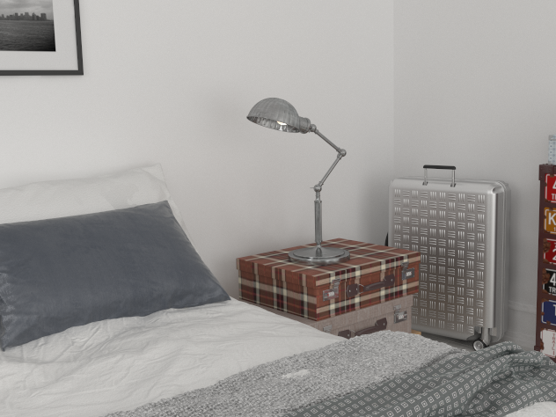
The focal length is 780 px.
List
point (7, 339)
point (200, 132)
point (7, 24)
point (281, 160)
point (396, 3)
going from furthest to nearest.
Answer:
point (396, 3)
point (281, 160)
point (200, 132)
point (7, 24)
point (7, 339)

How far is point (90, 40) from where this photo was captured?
3.11 m

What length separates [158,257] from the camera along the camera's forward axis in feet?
8.71

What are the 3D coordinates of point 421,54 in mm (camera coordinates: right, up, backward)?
(764, 815, -4149)

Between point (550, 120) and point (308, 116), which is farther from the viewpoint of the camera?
point (308, 116)

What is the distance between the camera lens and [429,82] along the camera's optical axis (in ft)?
13.6

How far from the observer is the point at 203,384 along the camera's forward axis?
6.44 feet

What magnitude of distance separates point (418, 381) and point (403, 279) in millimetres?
1581

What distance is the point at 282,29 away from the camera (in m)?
3.76

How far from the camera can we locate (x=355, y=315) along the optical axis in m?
3.23

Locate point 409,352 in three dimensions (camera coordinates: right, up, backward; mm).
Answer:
(356, -389, -2107)

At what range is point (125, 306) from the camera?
2528 mm

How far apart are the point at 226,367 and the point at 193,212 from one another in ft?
5.08

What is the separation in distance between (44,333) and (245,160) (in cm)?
156

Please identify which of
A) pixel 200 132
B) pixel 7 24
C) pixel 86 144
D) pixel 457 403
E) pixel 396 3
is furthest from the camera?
pixel 396 3

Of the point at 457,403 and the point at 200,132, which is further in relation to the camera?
the point at 200,132

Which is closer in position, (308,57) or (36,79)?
(36,79)

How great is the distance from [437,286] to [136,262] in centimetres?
181

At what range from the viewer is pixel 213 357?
82.8 inches

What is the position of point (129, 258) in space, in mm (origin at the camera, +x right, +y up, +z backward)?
(-493, -165, -2593)

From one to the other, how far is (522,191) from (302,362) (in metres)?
2.13

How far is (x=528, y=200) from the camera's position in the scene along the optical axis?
377 cm

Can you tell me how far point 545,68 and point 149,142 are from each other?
185 centimetres
